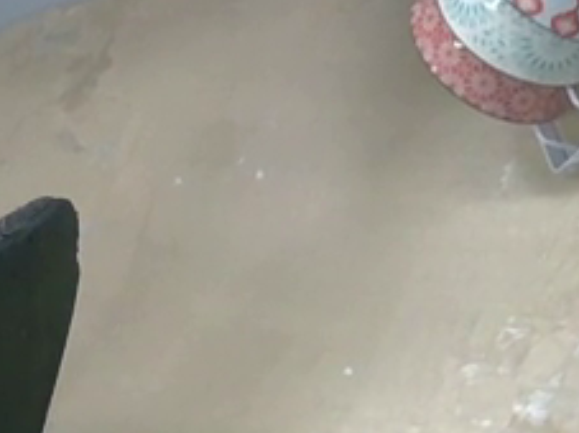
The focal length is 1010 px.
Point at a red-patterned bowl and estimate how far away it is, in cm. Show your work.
Pixel: (501, 98)
Opposite edges: (412, 16), (546, 121)
Apparent size = sqrt((546 - 412)^2 + (121 - 16)^2) = 170 px
True size ≈ 10.0 cm
Depth = focal length * true size / apparent size = 1010 * 10.0 / 170 = 59.4 cm
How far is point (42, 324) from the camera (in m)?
0.135
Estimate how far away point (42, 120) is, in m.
0.846
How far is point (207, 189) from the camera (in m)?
0.741
